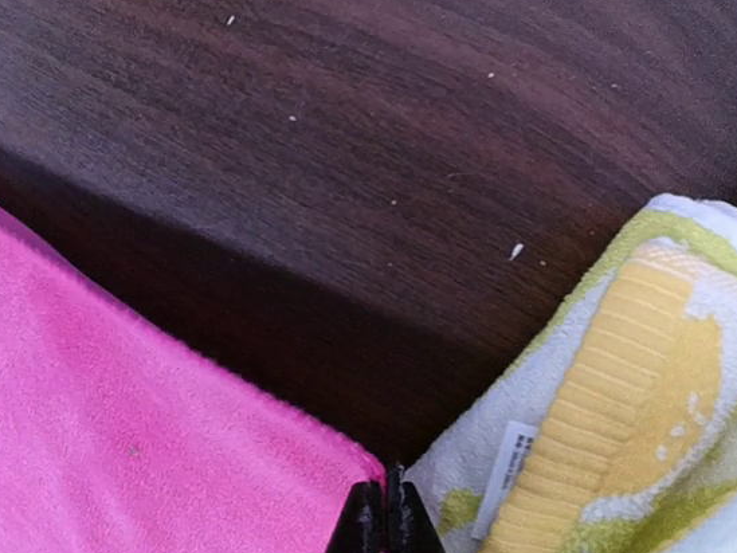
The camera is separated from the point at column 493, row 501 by 3.7 inches.
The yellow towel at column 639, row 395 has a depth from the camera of 3.2 inches.
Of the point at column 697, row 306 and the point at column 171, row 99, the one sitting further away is the point at column 171, row 99.
